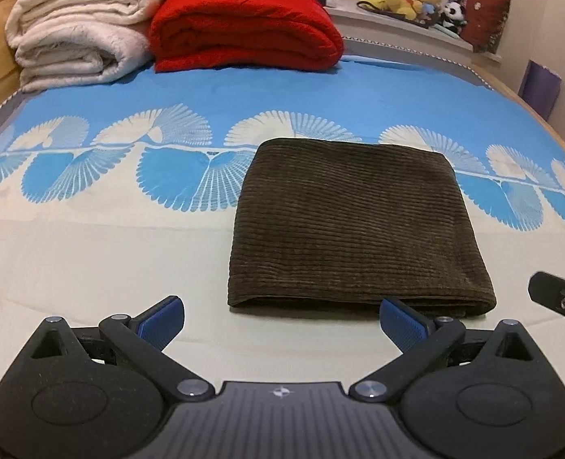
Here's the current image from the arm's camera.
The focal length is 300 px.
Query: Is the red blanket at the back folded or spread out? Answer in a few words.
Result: It's folded up.
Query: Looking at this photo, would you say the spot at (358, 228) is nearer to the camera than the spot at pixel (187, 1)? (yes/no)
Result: yes
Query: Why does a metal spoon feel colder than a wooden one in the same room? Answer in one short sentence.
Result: Metal conducts heat away from your hand faster than wood does.
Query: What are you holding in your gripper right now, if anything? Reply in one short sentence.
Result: My gripper isn't holding anything.
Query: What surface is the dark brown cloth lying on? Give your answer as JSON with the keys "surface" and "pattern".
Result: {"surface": "bed", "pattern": "blue and white fan shapes"}
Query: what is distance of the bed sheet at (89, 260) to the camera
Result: The depth is 35.2 centimetres.
